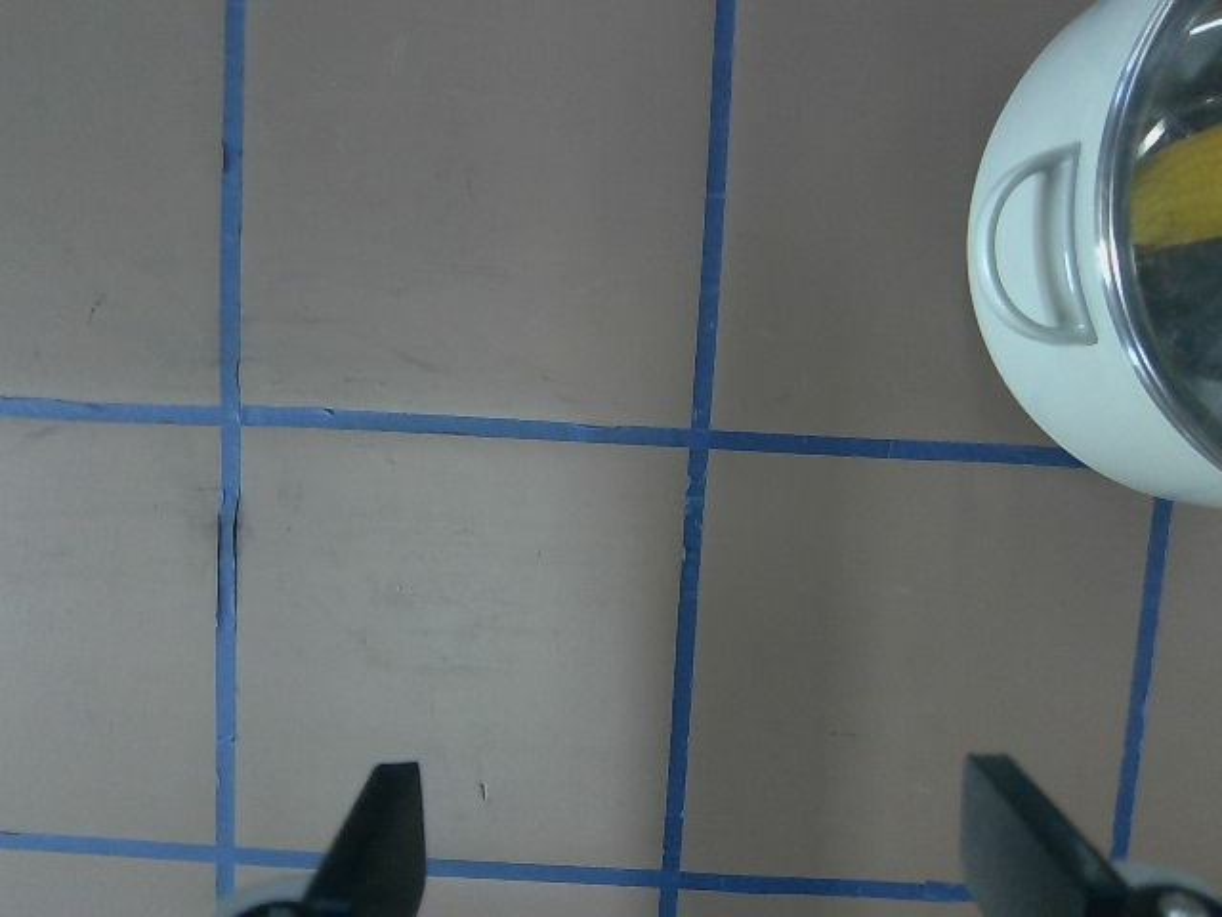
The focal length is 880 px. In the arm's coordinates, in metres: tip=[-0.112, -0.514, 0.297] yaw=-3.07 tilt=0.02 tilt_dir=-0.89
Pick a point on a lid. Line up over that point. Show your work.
Lid: pixel (1159, 167)
Spot straight below the gripper: (648, 523)
Error right in the image ~ 0.209 m
Error up in the image ~ 0.159 m
Image right, in the arm's axes = (cos(yaw), sin(yaw)) = (cos(-3.07), sin(-3.07)) = (-0.997, -0.072)
Image up, in the arm's axes = (-sin(yaw), cos(yaw)) = (0.072, -0.997)
Move = error right * image right + error up * image up = 0.209 * (-0.997, -0.072) + 0.159 * (0.072, -0.997) = (-0.197, -0.174) m
Target = tip + move = (-0.112, -0.514) + (-0.197, -0.174) = (-0.309, -0.688) m
Length of the move = sqrt((-0.197)**2 + (-0.174)**2) = 0.263 m
Lined up already (within 0.02 m)? 0.263 >= 0.02, so no
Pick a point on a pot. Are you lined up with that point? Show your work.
Pot: pixel (1096, 199)
Spot straight below the gripper: (648, 523)
Error right in the image ~ 0.154 m
Error up in the image ~ 0.134 m
Image right, in the arm's axes = (cos(yaw), sin(yaw)) = (cos(-3.07), sin(-3.07)) = (-0.997, -0.072)
Image up, in the arm's axes = (-sin(yaw), cos(yaw)) = (0.072, -0.997)
Move = error right * image right + error up * image up = 0.154 * (-0.997, -0.072) + 0.134 * (0.072, -0.997) = (-0.144, -0.145) m
Target = tip + move = (-0.112, -0.514) + (-0.144, -0.145) = (-0.256, -0.659) m
Length of the move = sqrt((-0.144)**2 + (-0.145)**2) = 0.204 m
Lined up (within 0.02 m)? 0.204 >= 0.02, so no
